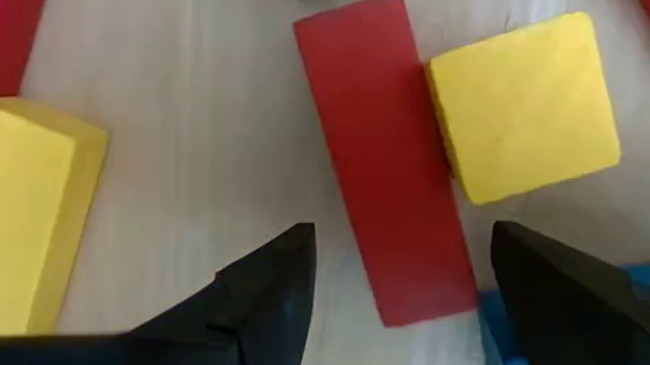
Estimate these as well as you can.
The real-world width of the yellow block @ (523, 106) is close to 3.1 centimeters.
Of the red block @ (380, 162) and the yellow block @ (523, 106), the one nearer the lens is the yellow block.
